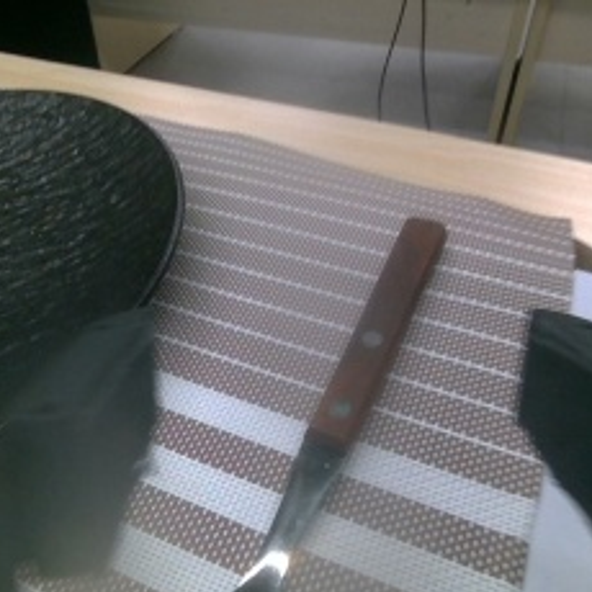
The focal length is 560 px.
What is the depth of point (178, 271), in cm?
20.7
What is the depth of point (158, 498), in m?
0.15
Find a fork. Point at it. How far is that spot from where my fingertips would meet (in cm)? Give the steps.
Where the fingertips would meet: at (331, 340), depth ≈ 11.2 cm
Fork: at (348, 387), depth ≈ 16.5 cm
Ahead = object depth − fingertip depth = 16.5 − 11.2 = 5.3 cm
Right of the fingertips ≈ 0.9 cm
Down from the fingertips ≈ 1.7 cm
Total distance = √(ahead² + right² + down²) = √(5.3² + 0.9² + 1.7²) = 5.6 cm
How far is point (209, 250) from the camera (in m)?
0.21
